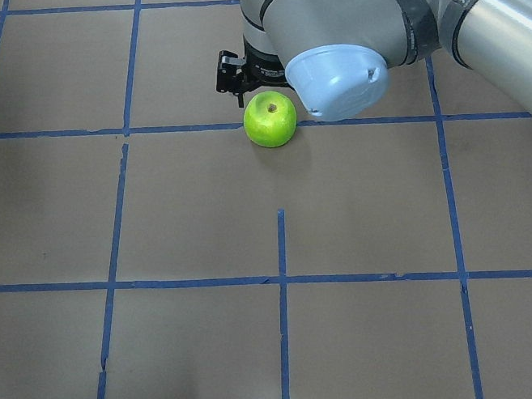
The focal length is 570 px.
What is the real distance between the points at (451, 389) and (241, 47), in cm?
59.1
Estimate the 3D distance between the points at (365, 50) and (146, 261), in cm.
50.3
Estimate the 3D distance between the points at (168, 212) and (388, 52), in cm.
48.0
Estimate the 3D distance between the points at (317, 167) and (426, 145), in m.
0.17
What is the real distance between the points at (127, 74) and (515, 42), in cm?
67.8
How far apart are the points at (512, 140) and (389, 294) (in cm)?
30.5
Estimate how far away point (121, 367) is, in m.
0.75
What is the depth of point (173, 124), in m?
0.90
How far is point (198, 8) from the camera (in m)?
0.99
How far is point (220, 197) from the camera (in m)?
0.84
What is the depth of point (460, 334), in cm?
74.5
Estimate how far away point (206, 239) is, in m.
0.81
